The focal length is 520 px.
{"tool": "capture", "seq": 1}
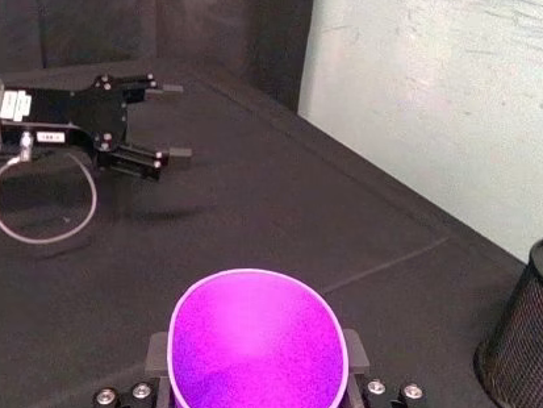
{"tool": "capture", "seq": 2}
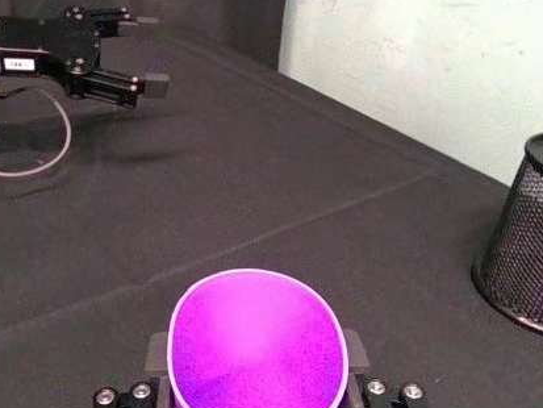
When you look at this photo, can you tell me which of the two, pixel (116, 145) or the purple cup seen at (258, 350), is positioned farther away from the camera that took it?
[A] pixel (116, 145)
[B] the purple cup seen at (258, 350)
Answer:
A
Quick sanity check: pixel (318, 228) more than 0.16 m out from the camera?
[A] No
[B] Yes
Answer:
B
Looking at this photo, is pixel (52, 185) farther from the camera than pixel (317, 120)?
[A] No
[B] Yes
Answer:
A
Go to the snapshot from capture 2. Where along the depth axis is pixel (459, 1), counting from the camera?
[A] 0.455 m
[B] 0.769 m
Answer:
B
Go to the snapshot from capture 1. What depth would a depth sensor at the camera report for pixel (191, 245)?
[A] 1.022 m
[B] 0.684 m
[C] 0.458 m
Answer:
C
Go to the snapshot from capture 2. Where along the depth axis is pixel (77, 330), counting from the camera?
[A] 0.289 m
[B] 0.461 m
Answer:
A
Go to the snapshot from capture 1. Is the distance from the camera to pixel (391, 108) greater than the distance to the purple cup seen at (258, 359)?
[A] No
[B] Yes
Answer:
B
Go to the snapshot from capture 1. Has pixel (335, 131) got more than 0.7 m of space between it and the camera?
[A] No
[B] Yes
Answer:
B
